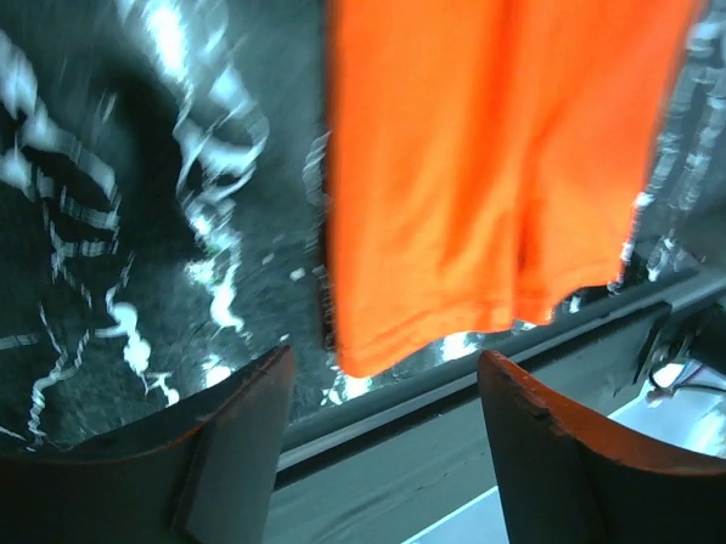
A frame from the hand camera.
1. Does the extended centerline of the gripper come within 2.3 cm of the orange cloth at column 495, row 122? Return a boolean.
false
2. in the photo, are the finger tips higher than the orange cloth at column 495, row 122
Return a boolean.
false
